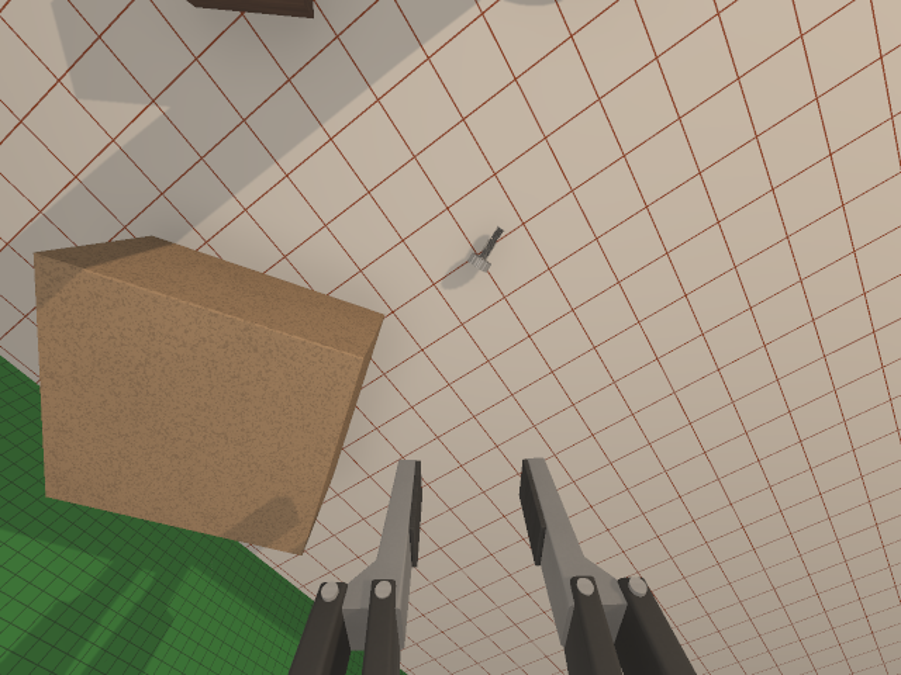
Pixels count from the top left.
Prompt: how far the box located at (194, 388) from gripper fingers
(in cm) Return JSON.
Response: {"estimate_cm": 14.9}

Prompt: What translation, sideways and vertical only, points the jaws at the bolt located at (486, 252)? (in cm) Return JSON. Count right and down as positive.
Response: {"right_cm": 1.5, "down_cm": -7.5}

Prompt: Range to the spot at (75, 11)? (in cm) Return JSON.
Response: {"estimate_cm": 18.5}

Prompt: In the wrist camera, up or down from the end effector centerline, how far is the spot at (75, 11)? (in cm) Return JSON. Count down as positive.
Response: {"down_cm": -19.5}

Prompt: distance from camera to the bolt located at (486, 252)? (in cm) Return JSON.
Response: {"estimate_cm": 22.5}

